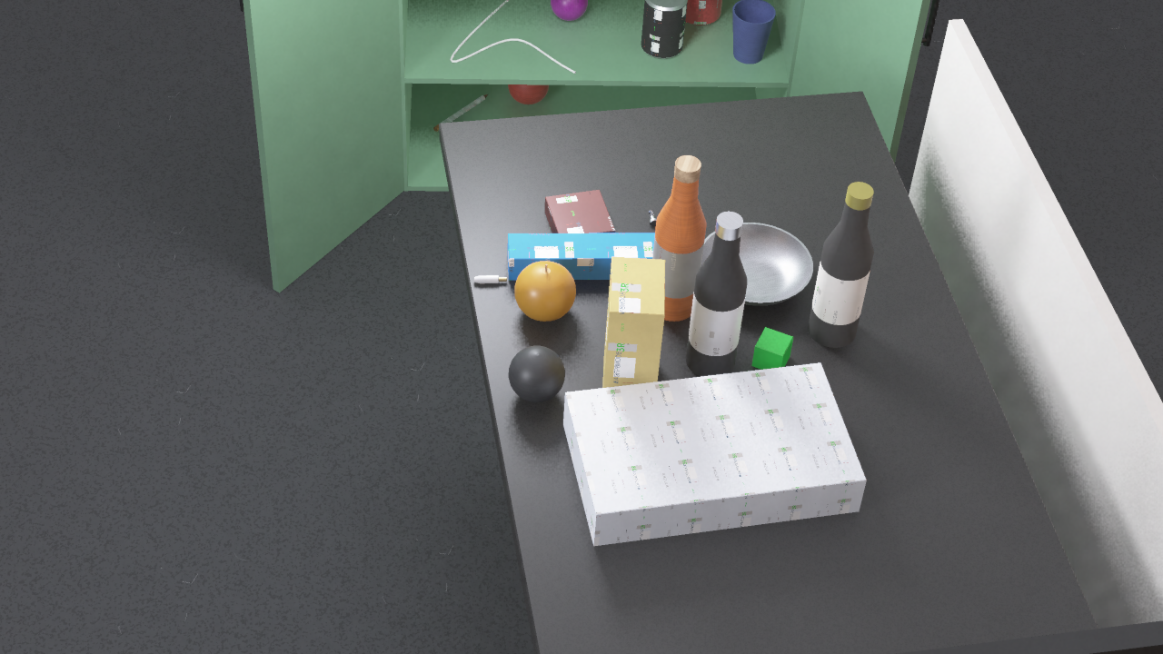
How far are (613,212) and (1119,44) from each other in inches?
69.84

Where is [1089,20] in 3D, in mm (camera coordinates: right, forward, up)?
(1054, 3833, 636)

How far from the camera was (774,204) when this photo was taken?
2.444 metres

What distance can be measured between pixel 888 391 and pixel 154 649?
1.144 metres

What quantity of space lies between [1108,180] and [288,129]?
154.9 cm

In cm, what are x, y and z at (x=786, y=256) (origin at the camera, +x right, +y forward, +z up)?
(26.1, 235.6, 9.0)

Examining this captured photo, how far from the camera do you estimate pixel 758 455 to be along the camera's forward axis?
206.5 cm

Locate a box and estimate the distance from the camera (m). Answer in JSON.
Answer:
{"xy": [634, 322], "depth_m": 2.068}

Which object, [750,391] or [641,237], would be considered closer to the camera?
[750,391]

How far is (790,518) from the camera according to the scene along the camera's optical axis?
2071 millimetres

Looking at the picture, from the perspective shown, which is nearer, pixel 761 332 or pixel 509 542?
pixel 761 332

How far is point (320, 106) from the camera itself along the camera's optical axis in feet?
9.892

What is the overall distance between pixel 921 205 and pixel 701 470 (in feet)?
2.845

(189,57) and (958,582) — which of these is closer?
(958,582)

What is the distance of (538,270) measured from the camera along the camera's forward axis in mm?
2239

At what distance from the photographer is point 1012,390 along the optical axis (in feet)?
8.089

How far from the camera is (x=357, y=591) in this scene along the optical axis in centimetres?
274.7

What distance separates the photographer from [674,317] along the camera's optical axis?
89.77 inches
